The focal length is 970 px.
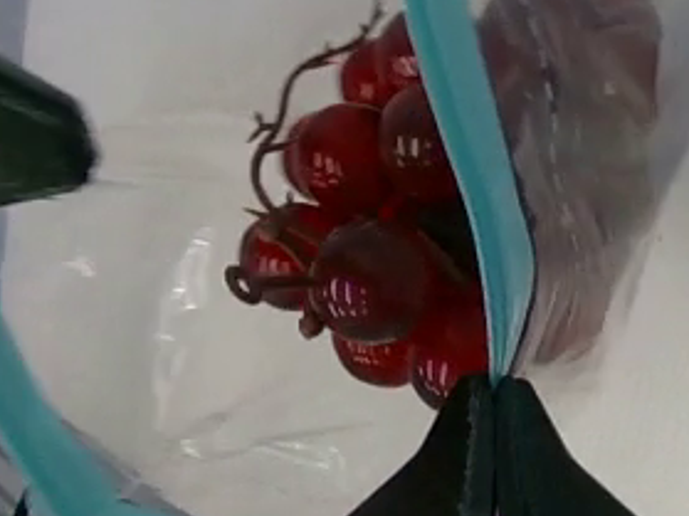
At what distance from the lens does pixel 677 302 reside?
0.31m

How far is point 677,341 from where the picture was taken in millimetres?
312

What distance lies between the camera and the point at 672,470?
0.31 m

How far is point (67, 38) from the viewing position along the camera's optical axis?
0.68 meters

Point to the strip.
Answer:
(450, 90)

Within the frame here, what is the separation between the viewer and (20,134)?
169 millimetres

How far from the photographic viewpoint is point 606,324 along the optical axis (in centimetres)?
33.3

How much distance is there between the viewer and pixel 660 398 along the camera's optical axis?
0.32 metres

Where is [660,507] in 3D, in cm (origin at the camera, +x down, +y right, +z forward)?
(8.6, 10.8, 31.8)

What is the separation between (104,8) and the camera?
645 millimetres
